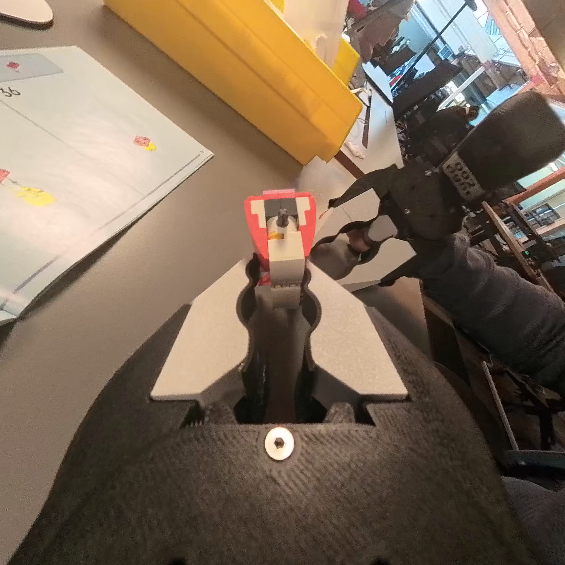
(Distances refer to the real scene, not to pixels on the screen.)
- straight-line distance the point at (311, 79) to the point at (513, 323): 0.372 m
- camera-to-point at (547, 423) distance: 1.921 m
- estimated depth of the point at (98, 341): 0.112 m
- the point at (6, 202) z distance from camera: 0.112 m
